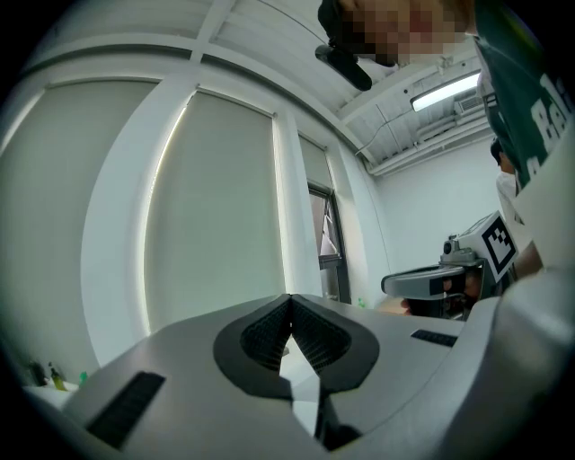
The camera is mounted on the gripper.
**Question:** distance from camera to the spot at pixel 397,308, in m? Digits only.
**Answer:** 0.921

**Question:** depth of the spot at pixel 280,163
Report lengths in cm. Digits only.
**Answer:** 93.1

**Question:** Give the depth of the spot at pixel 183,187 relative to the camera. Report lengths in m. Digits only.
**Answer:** 0.555

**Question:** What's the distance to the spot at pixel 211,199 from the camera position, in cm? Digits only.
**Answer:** 63.7

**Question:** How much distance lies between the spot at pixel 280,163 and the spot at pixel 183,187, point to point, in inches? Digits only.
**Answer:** 25.8

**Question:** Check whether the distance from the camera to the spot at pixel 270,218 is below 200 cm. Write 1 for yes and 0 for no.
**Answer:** 1

